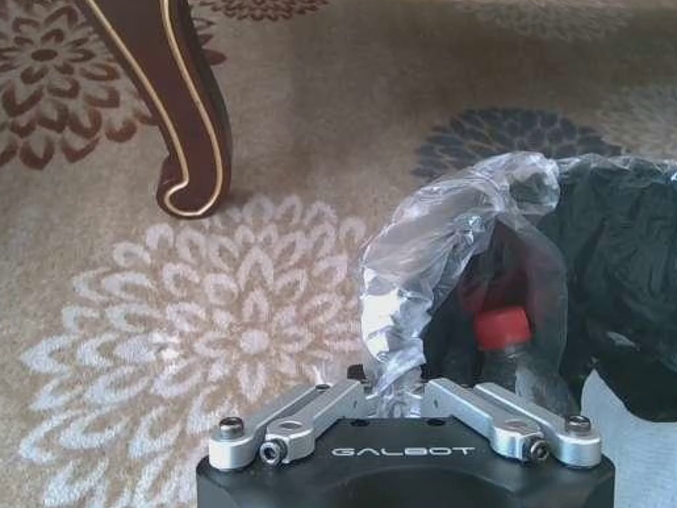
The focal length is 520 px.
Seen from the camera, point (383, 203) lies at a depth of 71.6 centimetres.
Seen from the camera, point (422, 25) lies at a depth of 105.7 centimetres.
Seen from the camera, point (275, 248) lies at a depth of 65.5 centimetres.
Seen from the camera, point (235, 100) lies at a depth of 85.0 centimetres.
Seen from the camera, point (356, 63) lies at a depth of 94.4 centimetres.
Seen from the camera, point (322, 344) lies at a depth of 57.1 centimetres.
